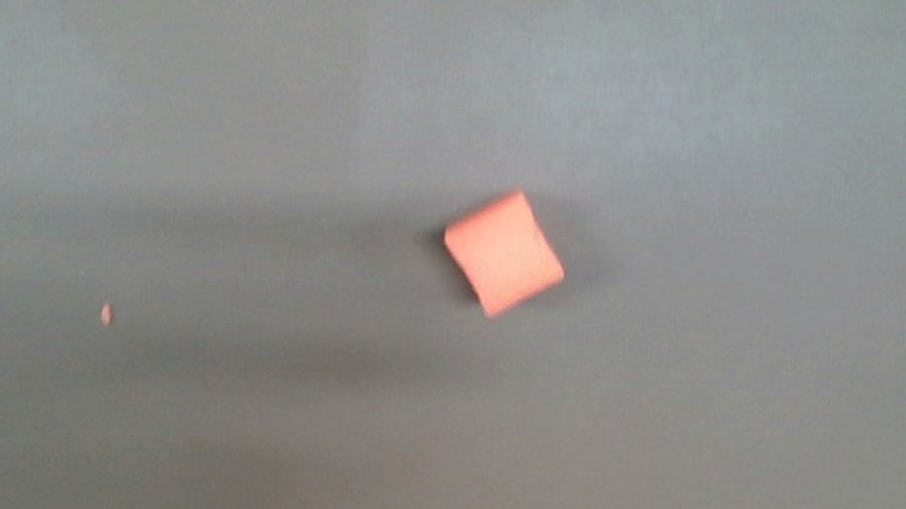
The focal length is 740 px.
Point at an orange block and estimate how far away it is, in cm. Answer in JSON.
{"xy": [502, 255], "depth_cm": 52.5}
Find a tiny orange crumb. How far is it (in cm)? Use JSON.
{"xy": [105, 316], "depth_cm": 56.4}
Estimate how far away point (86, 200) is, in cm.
54.1
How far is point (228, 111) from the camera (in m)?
0.521
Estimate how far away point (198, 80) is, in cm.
51.6
